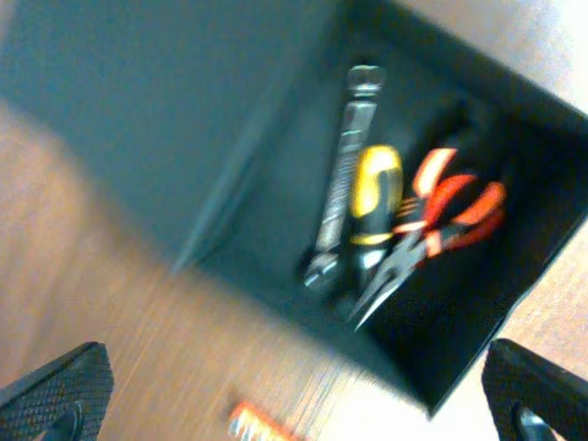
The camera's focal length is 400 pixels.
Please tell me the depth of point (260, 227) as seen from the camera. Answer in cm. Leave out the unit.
31.8
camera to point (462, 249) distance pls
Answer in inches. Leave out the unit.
11.6
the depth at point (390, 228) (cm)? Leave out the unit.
28.4
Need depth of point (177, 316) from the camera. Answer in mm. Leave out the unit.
344
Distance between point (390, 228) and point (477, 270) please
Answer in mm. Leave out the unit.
71
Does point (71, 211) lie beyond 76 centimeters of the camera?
no
